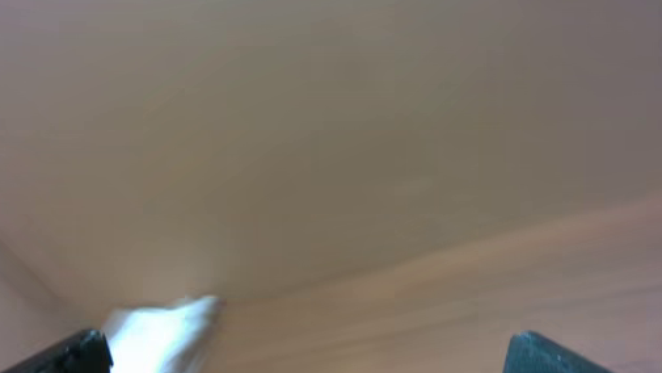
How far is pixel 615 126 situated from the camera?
0.542m

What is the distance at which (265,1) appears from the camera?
0.544 metres

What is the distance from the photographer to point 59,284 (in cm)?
91.5

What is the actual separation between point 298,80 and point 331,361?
387 mm

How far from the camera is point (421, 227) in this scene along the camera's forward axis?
66.3 centimetres

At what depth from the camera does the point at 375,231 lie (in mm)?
681

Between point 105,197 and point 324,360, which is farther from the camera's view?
point 105,197

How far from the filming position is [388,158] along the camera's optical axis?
0.619 m

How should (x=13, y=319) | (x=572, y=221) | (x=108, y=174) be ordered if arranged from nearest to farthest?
1. (x=572, y=221)
2. (x=108, y=174)
3. (x=13, y=319)

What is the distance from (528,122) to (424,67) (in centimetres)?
15.2

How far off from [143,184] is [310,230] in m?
0.302

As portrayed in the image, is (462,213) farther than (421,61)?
Yes

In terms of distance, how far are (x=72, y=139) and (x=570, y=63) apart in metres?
0.748

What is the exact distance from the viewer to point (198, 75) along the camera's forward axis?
0.607 metres

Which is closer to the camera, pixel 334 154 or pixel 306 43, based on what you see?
pixel 306 43

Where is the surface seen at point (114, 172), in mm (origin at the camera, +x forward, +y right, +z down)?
(721, -378, -24)

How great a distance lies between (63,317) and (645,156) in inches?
46.25

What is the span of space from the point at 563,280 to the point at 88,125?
0.726 metres

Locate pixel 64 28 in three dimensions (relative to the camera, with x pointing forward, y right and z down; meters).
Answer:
(0.595, -0.385, -0.229)

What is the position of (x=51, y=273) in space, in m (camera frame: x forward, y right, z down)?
(0.901, -0.621, 0.194)

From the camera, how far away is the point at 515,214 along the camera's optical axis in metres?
0.622

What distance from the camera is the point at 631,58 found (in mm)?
507

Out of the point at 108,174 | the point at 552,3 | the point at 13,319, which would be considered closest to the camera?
the point at 552,3
